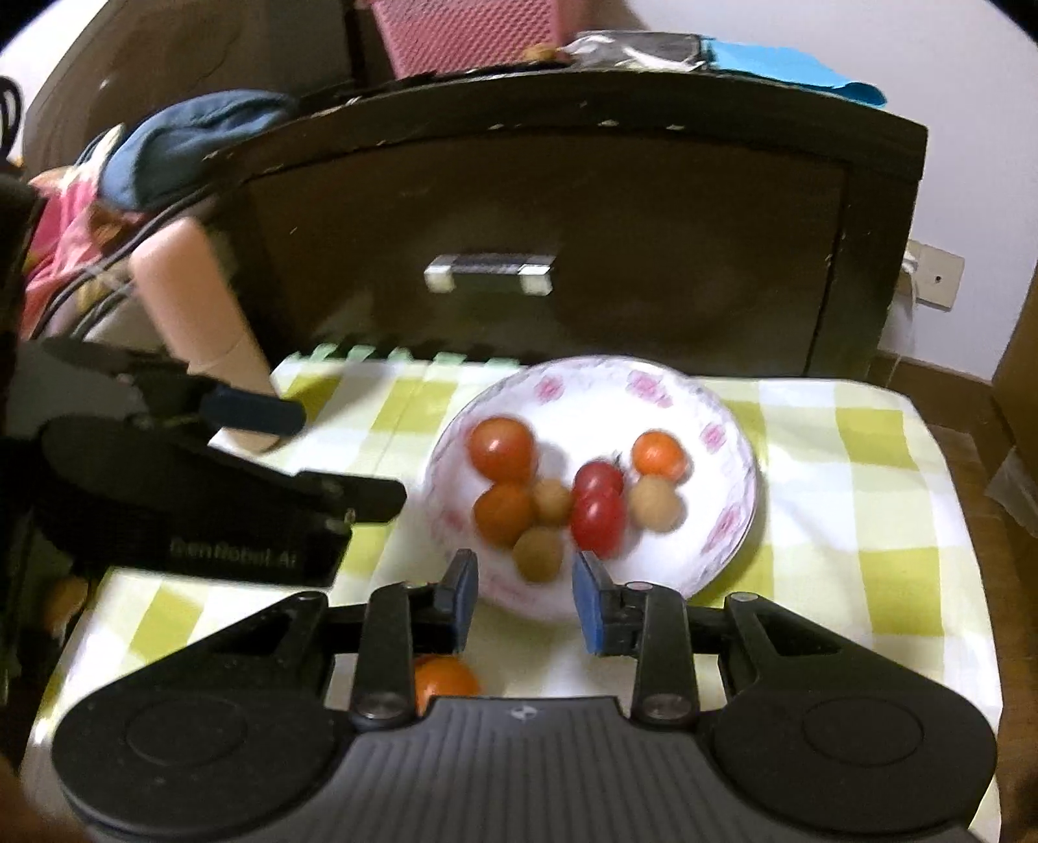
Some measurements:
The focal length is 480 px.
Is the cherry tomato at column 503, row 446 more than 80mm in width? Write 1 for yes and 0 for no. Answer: 0
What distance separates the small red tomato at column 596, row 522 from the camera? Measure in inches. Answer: 9.3
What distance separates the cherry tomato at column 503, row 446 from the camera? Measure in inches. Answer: 10.4
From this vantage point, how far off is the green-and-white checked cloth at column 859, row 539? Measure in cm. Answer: 22.7
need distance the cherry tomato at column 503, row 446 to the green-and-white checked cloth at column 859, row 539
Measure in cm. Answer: 21.6
